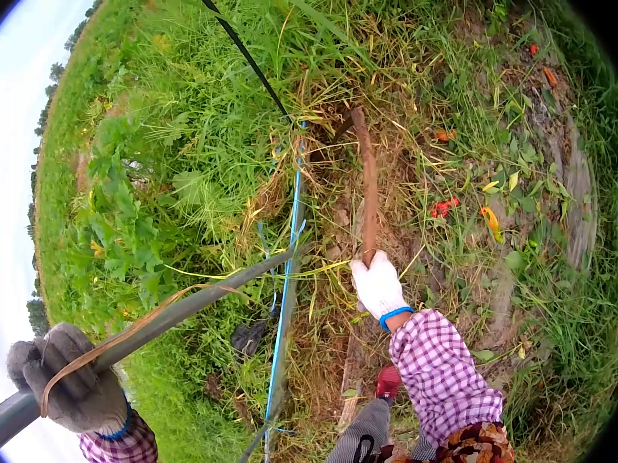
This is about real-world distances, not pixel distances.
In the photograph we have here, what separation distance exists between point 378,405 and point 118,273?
1149 millimetres

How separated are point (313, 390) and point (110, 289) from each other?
1.177m

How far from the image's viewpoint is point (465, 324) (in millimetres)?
688

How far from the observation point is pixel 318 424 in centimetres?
86.4

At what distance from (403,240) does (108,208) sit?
3.864 feet

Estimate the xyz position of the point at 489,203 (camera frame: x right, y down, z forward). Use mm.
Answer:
(602, -98, 619)

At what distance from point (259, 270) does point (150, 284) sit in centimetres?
61.7

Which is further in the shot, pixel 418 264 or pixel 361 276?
pixel 418 264

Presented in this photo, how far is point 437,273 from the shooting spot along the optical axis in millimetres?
709

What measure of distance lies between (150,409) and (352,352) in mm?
1507

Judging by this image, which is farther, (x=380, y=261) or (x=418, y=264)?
(x=418, y=264)

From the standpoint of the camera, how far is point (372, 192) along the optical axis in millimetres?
436

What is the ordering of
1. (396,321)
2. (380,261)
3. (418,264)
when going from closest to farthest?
(396,321)
(380,261)
(418,264)

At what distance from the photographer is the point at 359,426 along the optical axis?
1.758 ft

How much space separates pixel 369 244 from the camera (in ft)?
1.297

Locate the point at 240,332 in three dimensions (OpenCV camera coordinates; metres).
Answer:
(-0.317, 0.473, 1.009)

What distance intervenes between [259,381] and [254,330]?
0.307m

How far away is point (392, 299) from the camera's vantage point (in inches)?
12.65

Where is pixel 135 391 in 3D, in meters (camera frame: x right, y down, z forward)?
(-1.379, 1.291, 1.199)

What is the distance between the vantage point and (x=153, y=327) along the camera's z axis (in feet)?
0.651

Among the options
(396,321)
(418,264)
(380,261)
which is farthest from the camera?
(418,264)

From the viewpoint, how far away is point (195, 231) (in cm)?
108.3
